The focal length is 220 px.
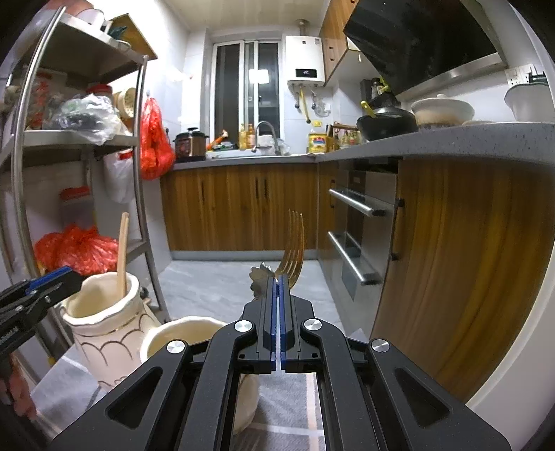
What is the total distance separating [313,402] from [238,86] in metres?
2.466

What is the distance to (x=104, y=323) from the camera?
102mm

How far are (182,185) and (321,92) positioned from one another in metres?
1.538

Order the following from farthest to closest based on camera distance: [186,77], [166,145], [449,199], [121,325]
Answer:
[186,77] → [166,145] → [449,199] → [121,325]

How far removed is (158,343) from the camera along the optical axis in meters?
0.134

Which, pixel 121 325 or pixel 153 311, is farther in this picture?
pixel 153 311

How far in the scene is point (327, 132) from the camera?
175.2 cm

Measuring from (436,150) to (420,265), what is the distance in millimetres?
227

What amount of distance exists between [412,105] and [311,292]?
1109mm

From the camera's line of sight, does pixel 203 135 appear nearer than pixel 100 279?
No

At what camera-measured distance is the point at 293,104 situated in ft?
6.135

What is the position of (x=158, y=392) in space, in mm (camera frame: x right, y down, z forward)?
(-36, 50, 44)

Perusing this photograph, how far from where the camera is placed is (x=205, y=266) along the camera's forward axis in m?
1.601

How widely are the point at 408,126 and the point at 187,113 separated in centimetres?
185.8

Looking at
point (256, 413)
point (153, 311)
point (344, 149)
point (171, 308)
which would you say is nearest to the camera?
point (256, 413)

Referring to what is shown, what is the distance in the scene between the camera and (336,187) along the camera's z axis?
41.06 inches

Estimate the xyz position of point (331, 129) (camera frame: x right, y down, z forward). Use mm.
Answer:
(468, -843, 1741)

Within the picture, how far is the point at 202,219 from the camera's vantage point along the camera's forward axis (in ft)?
5.205

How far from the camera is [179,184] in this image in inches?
59.66

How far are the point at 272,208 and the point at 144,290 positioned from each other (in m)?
1.022

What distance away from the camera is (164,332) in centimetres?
14.5

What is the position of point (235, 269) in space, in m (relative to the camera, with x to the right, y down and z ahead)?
(-0.310, 0.326, 1.565)
